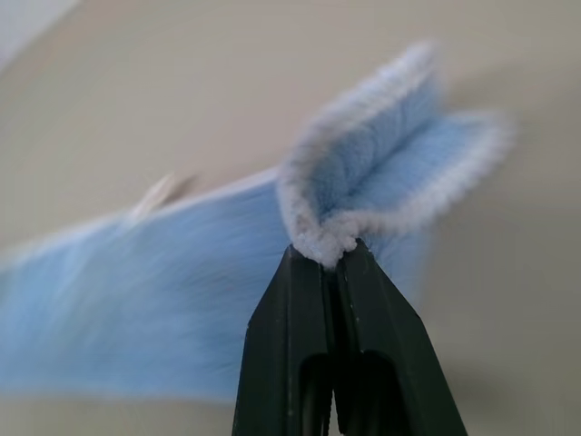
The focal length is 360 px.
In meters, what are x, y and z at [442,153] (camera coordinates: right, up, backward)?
(0.050, 0.020, -0.114)

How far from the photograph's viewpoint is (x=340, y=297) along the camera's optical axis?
2.76 inches

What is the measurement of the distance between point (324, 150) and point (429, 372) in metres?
0.064

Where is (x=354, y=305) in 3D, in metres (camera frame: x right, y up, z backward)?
(0.013, -0.016, -0.066)

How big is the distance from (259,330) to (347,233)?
29mm

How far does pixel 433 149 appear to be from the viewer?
0.115 m

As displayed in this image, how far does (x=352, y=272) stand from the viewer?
7.1 centimetres

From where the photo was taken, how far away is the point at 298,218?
8.5 cm

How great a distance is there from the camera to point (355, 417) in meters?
0.065

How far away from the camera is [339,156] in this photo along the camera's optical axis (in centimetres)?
10.5

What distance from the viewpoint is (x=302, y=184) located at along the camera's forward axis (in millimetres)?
88

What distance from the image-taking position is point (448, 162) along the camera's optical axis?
0.113m

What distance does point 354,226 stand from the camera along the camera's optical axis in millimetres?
98

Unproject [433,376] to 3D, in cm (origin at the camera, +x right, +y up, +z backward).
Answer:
(2.4, -2.6, -5.9)
